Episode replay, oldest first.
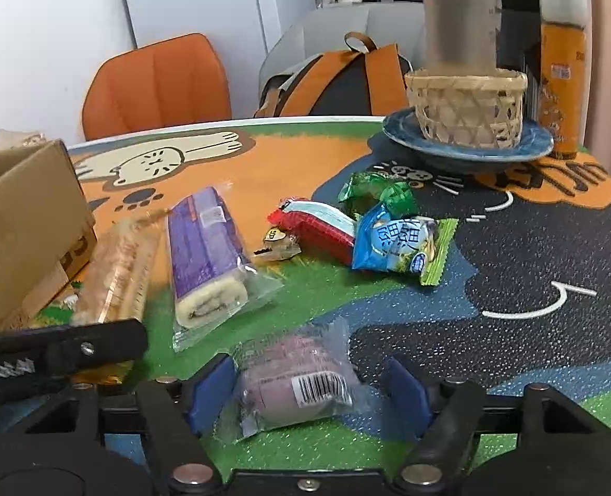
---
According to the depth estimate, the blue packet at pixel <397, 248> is 0.21 metres from the camera.
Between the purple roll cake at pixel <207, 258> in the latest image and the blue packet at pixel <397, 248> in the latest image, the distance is 0.11 metres.
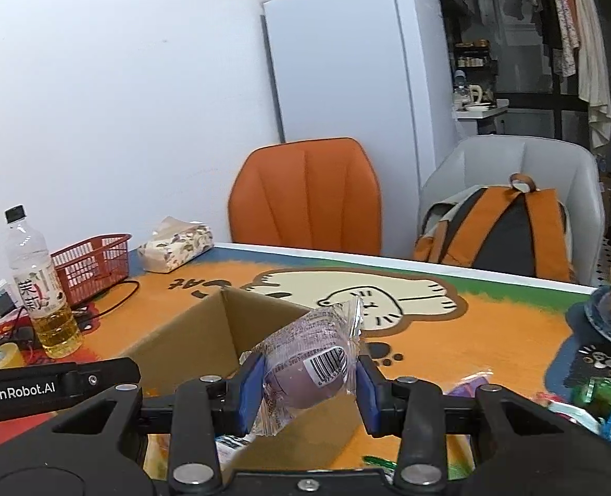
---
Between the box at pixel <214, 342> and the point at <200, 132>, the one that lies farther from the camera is the point at <200, 132>.
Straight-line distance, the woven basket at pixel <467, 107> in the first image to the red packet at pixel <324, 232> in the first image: 0.17 metres.
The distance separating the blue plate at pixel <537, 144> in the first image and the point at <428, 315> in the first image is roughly 0.21 metres.
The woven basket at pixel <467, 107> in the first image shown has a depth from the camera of 0.28 metres.
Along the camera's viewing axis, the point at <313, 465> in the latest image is 0.24 metres out.
